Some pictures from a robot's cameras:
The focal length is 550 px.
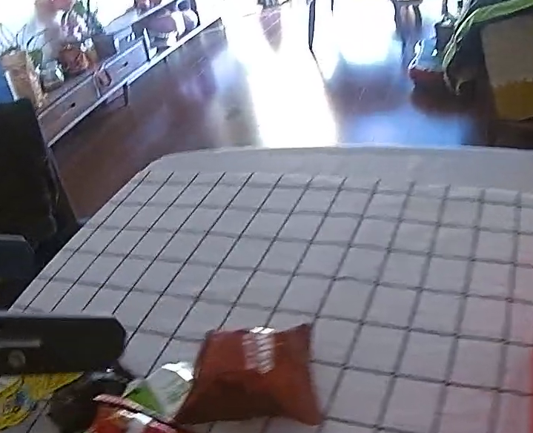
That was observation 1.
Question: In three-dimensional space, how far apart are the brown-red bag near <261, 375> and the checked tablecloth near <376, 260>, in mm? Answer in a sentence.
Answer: Between the brown-red bag near <261, 375> and the checked tablecloth near <376, 260>, the distance is 189 mm.

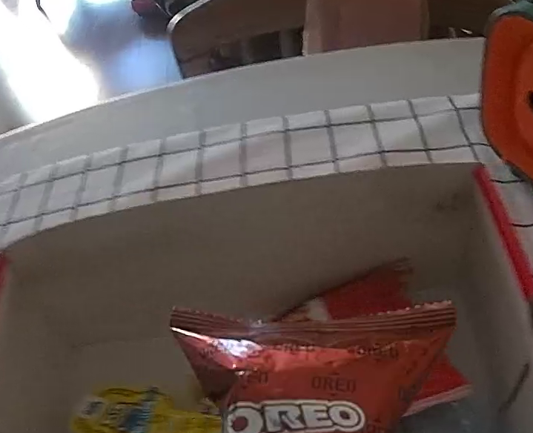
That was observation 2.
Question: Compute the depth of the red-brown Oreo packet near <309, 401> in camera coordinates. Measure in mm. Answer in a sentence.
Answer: The distance from the camera to the red-brown Oreo packet near <309, 401> is 122 mm.

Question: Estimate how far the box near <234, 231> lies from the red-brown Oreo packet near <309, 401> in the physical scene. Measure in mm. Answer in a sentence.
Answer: As the crow flies, the red-brown Oreo packet near <309, 401> to the box near <234, 231> is 187 mm.

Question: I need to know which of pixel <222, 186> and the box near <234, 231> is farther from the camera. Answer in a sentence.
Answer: Between pixel <222, 186> and the box near <234, 231>, the greater distance from the camera belongs to pixel <222, 186>.

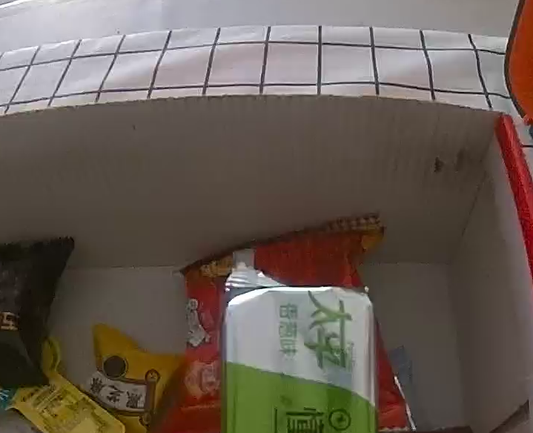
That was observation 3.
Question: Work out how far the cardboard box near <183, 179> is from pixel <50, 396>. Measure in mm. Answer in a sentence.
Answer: Going straight from the cardboard box near <183, 179> to pixel <50, 396> covers 111 mm.

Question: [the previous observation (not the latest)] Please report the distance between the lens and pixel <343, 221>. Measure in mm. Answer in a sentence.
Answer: The picture puts pixel <343, 221> at a depth of 301 mm.

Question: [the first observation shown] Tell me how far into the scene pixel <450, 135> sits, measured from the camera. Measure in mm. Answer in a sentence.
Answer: The distance between the camera and pixel <450, 135> comes out to 2294 mm.

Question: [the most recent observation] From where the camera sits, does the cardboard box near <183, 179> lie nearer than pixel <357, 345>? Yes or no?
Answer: No

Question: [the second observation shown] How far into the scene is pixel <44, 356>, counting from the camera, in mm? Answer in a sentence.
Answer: The camera is separated from pixel <44, 356> by 321 mm.

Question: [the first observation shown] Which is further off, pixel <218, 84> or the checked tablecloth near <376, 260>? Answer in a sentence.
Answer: From the camera's viewpoint, the farther of pixel <218, 84> and the checked tablecloth near <376, 260> is pixel <218, 84>.

